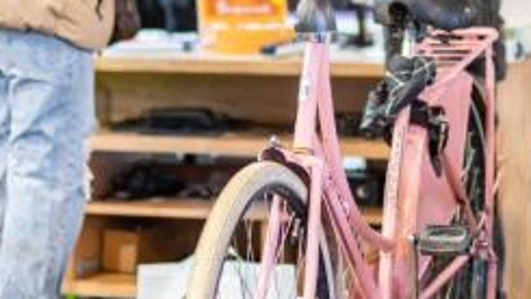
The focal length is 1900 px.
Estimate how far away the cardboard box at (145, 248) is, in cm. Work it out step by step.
Opposite edges: (101, 255), (189, 249)
True size ≈ 23.5 cm
Apparent size = √((189 − 101)² + (255 − 249)²) = 88 px
Distance from the camera = focal length × true size ÷ apparent size = 1900 × 23.5 ÷ 88 = 507.4 cm
